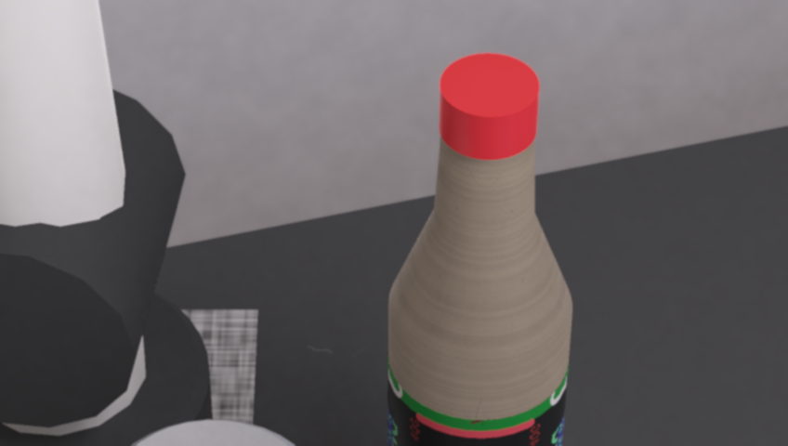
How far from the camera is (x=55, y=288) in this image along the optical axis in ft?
2.69

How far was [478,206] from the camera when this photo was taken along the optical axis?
29.53 inches

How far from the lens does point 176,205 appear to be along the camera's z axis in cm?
89.2

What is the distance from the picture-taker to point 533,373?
0.79 metres

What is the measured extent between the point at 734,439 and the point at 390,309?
0.20 m

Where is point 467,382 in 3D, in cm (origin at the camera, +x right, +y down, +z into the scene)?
(2.4, 5.1, 78.2)

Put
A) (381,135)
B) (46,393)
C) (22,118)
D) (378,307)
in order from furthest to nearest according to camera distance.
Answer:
(381,135) → (378,307) → (46,393) → (22,118)

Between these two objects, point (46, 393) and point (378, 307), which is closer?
point (46, 393)

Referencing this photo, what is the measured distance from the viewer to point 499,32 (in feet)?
4.67

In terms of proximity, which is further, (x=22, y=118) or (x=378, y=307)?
(x=378, y=307)

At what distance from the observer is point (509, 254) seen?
764 millimetres

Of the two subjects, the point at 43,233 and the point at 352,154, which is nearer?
the point at 43,233

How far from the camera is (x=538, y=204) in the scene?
1.04m

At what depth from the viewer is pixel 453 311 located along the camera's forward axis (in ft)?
2.53

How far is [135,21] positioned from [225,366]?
416mm

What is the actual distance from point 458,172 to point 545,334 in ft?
0.23

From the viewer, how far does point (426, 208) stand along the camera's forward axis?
1.04m

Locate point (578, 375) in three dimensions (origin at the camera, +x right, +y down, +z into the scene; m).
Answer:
(0.073, 0.060, 0.966)

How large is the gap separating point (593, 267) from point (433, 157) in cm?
47.1

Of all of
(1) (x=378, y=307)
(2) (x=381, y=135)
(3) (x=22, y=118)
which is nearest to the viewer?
(3) (x=22, y=118)

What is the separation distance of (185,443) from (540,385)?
0.12 meters

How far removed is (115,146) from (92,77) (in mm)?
39

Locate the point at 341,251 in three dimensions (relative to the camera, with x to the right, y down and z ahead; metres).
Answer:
(-0.022, 0.012, 1.018)
